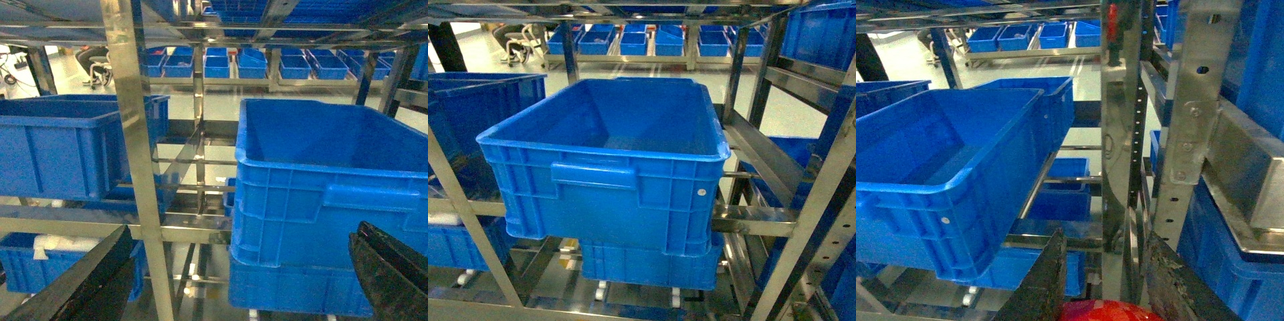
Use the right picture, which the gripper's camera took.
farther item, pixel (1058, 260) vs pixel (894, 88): Pixel (894, 88)
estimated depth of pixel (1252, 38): 28.1 cm
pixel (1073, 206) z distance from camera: 101.0 cm
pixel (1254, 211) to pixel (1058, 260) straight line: 22.6 cm
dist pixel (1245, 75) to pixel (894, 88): 109.1 cm
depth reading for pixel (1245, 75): 30.0 cm
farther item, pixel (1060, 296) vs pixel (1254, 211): Pixel (1254, 211)
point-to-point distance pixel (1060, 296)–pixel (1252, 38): 32.8 cm
